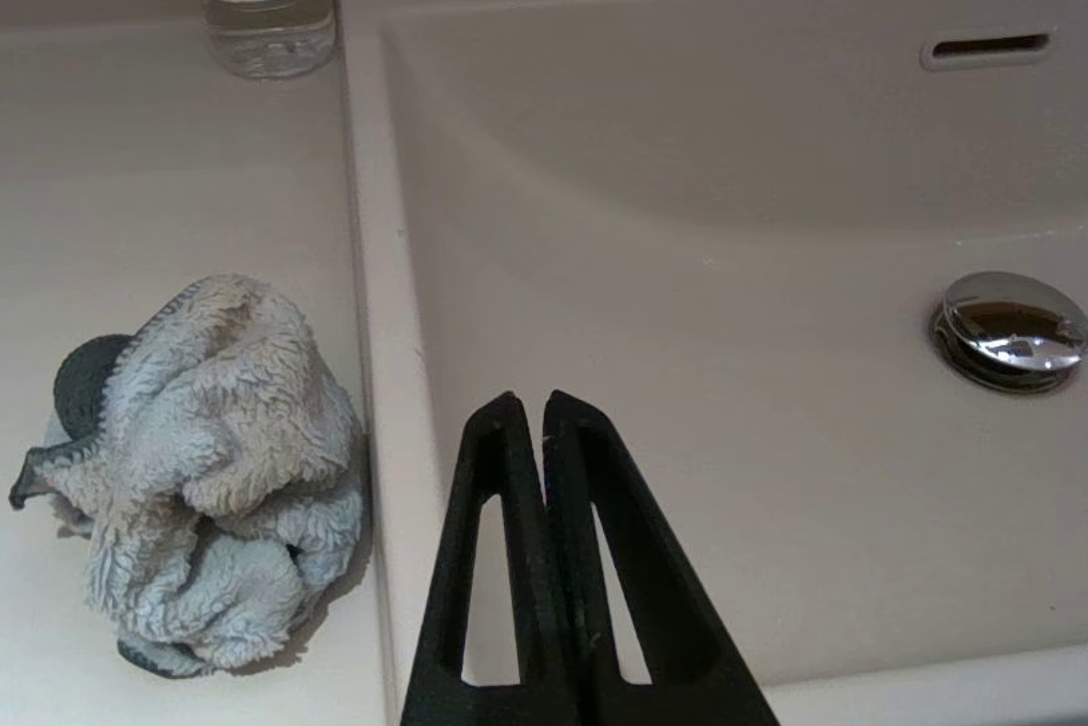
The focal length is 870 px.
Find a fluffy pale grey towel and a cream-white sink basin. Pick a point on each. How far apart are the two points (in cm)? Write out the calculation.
Fluffy pale grey towel: pixel (209, 469), depth ≈ 21.1 cm
Cream-white sink basin: pixel (803, 235), depth ≈ 42.0 cm
Gap across the image ≈ 25.4 cm
Depth gap = 42.0 − 21.1 = 20.9 cm
Distance = √(gap across the image² + depth gap²) = √(25.4² + 20.9²) = 32.9 cm
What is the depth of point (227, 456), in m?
0.21
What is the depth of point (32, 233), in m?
0.40
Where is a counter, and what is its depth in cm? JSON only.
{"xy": [2, 235], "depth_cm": 39.9}
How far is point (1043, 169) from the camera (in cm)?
41.9
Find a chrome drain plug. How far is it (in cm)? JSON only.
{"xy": [1011, 328], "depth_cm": 35.9}
